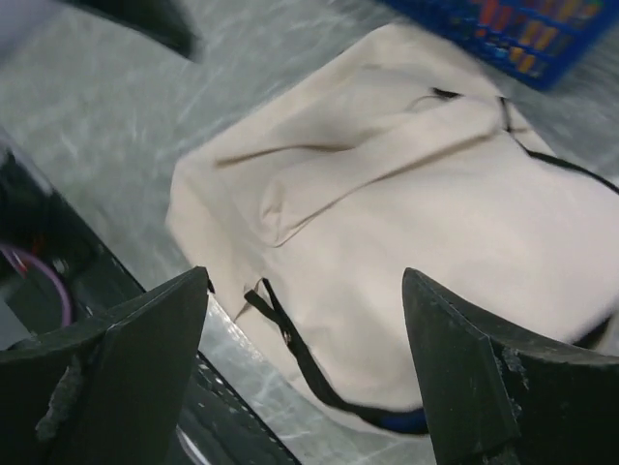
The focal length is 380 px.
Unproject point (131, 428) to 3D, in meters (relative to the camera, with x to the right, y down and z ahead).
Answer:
(-0.043, 0.046, 0.088)

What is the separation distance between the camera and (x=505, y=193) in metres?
0.272

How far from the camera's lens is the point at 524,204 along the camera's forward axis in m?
0.263

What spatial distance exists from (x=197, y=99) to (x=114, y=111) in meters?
0.113

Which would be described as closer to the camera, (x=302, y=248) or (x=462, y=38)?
(x=302, y=248)

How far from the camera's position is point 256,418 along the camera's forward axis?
1.243 feet

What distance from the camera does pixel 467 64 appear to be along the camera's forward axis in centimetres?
44.5

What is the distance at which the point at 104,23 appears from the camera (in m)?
0.525

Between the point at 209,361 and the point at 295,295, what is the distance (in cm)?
17.6

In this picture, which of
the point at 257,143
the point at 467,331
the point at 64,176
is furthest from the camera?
the point at 64,176

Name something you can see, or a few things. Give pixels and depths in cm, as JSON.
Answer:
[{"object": "black zip", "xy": [300, 358], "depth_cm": 27.5}]

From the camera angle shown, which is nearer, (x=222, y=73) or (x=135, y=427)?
(x=135, y=427)

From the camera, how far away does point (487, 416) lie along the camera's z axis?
0.071 m

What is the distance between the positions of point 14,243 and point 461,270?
487 mm

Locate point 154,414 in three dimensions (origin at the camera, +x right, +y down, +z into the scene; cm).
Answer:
(-4.3, 4.9, 10.0)

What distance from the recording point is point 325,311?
266 mm

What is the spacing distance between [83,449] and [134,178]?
17.30 inches

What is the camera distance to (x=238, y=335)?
1.318 ft
